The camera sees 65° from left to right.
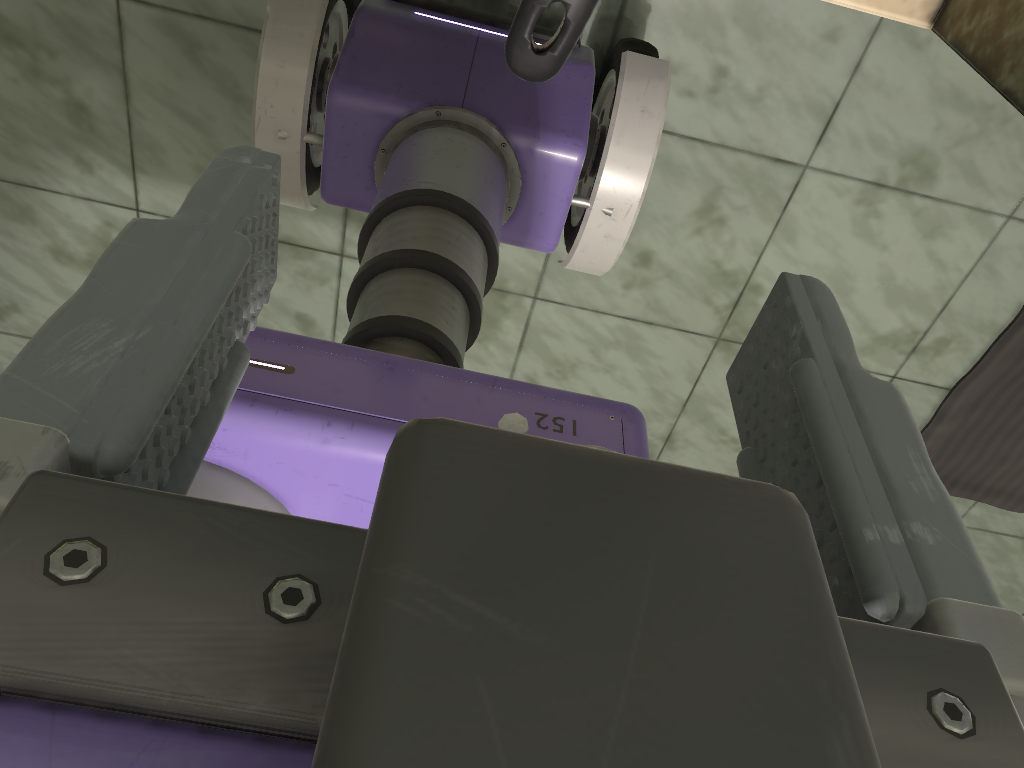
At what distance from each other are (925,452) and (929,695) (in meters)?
0.054

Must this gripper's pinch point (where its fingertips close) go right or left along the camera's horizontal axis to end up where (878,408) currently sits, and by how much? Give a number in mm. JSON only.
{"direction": "right", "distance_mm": 55}

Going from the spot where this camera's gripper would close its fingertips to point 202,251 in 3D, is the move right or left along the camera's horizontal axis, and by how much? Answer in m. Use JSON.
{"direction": "left", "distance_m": 0.047}

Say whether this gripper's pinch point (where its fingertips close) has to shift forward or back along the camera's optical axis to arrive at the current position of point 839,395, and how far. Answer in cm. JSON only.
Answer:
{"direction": "back", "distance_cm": 3.1}

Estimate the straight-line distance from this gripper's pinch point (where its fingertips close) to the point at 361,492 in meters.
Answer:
0.386

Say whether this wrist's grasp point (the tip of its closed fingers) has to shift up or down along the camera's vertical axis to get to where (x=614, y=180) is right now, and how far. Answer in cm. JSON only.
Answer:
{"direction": "up", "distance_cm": 25.5}

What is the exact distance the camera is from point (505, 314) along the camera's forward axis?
1.672 meters

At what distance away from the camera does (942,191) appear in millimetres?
1440

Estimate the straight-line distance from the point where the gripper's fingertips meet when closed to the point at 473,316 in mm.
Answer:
680

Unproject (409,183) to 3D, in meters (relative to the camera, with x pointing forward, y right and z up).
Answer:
(0.897, -0.115, 0.226)

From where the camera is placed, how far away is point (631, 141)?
1066mm

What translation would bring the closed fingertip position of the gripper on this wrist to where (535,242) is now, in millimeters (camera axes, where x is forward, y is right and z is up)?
(976, 31, 180)

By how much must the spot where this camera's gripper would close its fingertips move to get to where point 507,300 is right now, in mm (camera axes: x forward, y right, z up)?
(1492, -11, 151)

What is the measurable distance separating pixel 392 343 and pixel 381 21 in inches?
22.88

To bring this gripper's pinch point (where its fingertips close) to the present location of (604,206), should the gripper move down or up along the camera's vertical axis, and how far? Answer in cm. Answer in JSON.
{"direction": "up", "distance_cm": 22.4}

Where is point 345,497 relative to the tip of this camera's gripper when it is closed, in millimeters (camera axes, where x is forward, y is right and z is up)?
(366, -111, -96)

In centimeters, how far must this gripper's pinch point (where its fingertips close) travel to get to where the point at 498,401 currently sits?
38.7

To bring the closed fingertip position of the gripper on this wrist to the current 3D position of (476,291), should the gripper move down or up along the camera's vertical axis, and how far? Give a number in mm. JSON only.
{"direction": "up", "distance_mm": 74}

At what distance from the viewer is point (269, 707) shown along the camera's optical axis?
0.198 ft

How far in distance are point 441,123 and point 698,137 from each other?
1.907 ft
